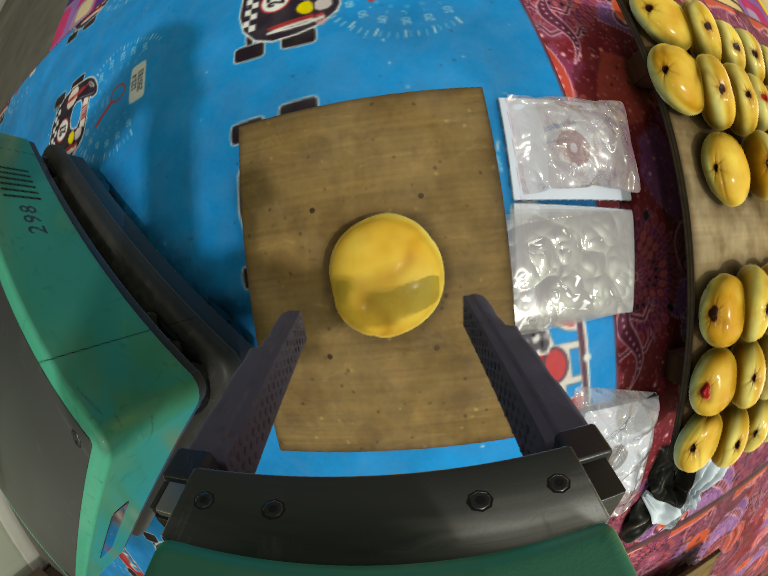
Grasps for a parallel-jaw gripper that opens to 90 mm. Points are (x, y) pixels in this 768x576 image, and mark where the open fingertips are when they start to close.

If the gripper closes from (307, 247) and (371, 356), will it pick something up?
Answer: No

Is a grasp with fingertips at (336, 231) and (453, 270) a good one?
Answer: Yes

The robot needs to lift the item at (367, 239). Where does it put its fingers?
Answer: [[355, 217], [420, 330]]

